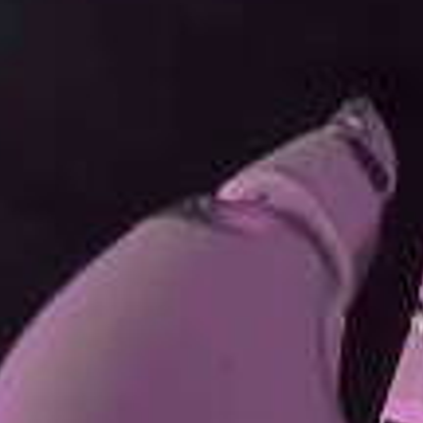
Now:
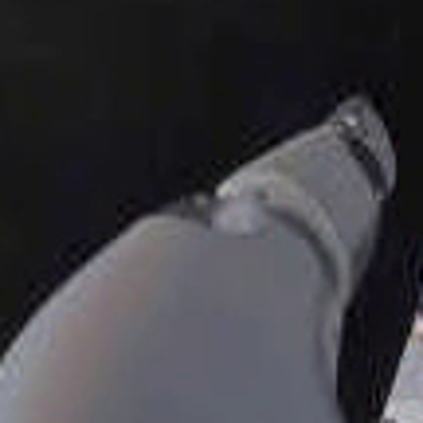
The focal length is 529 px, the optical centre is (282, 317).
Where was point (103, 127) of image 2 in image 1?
[119, 132]
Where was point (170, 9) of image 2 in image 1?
[184, 14]
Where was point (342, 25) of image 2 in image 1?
[357, 29]
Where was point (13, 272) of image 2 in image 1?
[31, 277]
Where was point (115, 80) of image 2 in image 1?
[130, 85]
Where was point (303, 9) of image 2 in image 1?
[318, 14]
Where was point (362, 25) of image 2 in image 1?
[377, 29]
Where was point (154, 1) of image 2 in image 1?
[169, 6]
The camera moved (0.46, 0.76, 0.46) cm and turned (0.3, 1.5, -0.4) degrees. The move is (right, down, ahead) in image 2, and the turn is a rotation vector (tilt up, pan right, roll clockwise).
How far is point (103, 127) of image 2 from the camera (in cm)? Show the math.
Match in image 1: (119, 132)
Lens distortion: too large to triangulate
Depth by eye ≈ 74.3 cm
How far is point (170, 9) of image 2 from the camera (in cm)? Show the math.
Match in image 1: (184, 14)
Lens distortion: too large to triangulate
Depth by eye ≈ 73.7 cm
